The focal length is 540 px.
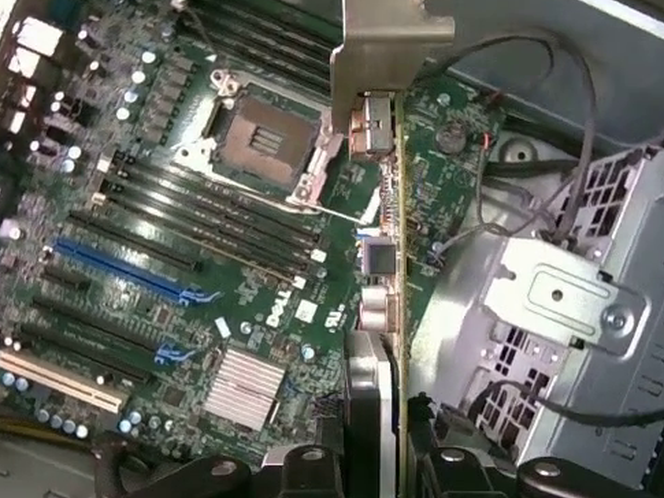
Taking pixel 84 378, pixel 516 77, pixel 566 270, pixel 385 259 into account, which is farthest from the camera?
pixel 84 378

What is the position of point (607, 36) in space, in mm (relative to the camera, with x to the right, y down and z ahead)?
(127, -98, 245)

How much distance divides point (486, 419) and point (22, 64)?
0.369 m

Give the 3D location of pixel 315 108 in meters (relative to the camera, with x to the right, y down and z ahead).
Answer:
(-0.011, -0.094, 0.363)

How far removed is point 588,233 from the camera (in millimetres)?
322

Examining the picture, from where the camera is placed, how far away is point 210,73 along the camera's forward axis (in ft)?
1.189

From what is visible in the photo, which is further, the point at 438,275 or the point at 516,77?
the point at 438,275

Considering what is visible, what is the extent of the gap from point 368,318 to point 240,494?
6.7cm

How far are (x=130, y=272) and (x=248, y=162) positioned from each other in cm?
10.6

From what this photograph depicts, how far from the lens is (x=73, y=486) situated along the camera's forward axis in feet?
1.037

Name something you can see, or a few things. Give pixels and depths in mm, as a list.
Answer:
- metal drive cage [618,293]: 288 mm
- gpu [378,375]: 135 mm
- motherboard [181,196]: 359 mm

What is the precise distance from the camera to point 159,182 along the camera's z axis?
0.360 m

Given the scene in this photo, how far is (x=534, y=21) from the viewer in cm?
26.5

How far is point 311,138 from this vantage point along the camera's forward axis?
361 millimetres

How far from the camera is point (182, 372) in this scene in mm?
360

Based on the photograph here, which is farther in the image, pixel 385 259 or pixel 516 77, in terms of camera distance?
pixel 516 77

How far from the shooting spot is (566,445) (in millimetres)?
286

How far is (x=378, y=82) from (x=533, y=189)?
0.942ft
